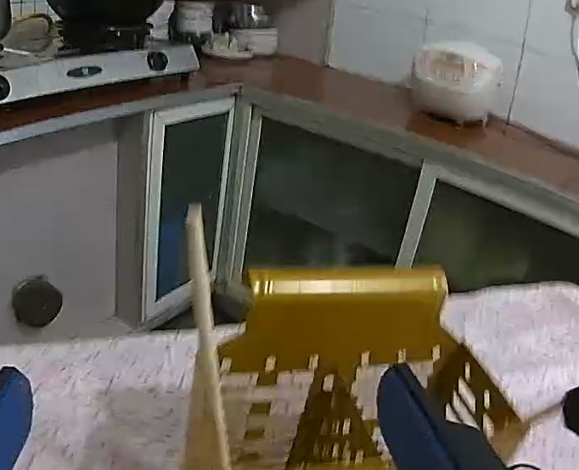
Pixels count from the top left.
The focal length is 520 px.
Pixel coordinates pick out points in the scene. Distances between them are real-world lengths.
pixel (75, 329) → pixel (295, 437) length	110.9 cm
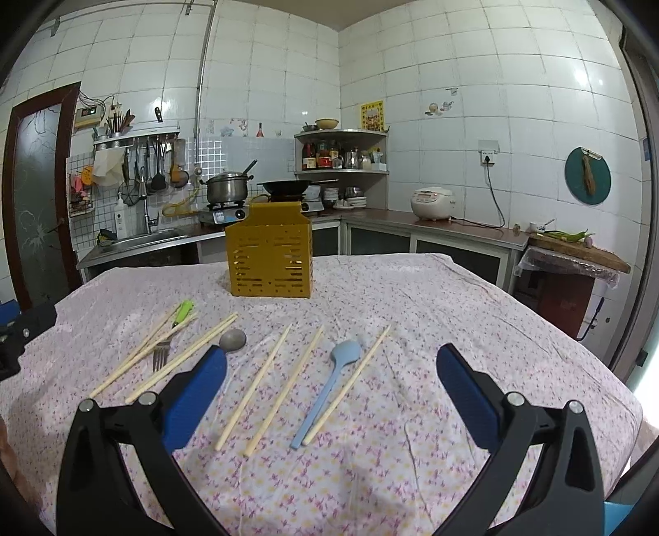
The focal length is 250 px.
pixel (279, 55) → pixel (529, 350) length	238.8 cm
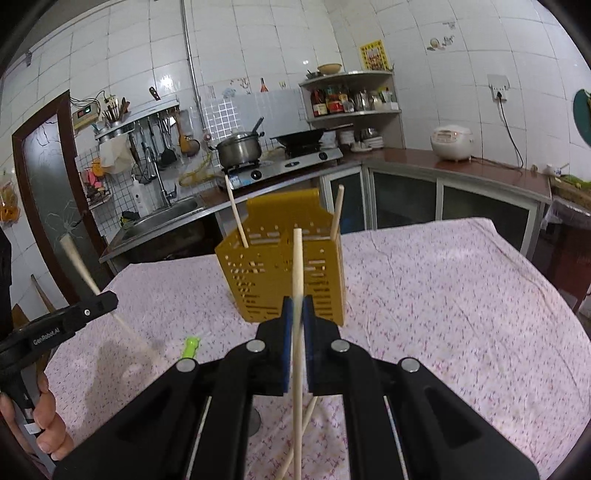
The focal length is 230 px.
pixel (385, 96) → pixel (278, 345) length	184.4 cm
